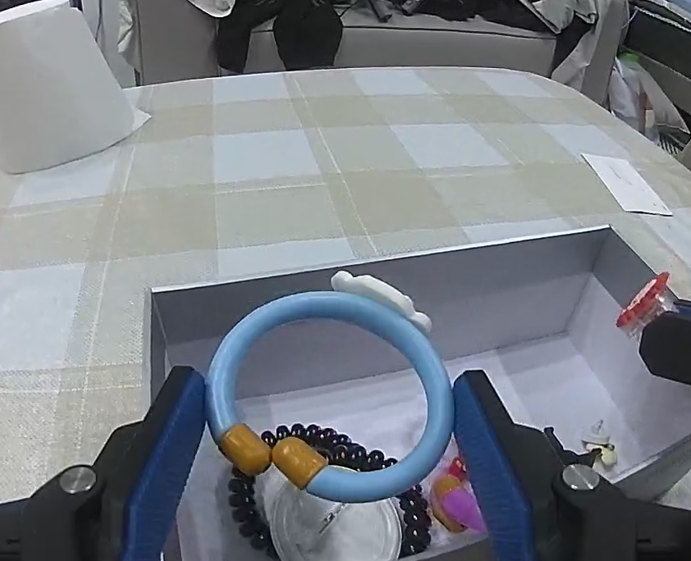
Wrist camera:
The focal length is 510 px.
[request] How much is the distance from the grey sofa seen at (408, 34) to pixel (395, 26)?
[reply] 3.5cm
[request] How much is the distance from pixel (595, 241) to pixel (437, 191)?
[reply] 14.7cm
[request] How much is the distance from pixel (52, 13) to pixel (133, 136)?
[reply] 12.3cm
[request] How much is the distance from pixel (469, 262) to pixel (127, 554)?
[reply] 14.8cm
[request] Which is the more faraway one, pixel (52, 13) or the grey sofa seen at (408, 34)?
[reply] the grey sofa seen at (408, 34)
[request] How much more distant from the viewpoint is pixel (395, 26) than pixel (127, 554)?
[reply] 101.8cm
